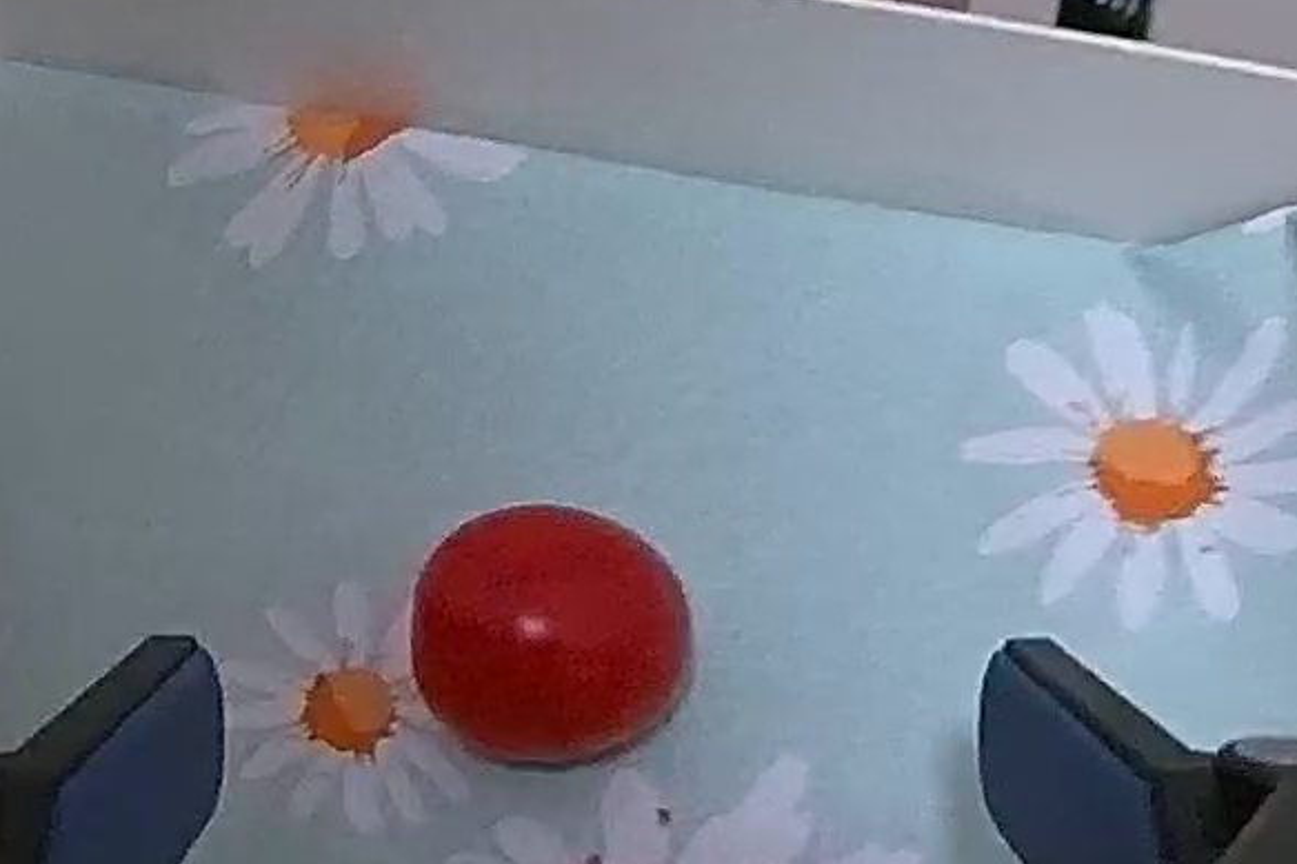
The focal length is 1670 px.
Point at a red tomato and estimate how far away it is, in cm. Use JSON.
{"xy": [547, 609], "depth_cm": 18.9}
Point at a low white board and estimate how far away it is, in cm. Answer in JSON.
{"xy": [769, 87], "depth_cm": 25.5}
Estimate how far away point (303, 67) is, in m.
0.284
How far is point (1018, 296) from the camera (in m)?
0.246
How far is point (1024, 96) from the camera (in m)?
0.241
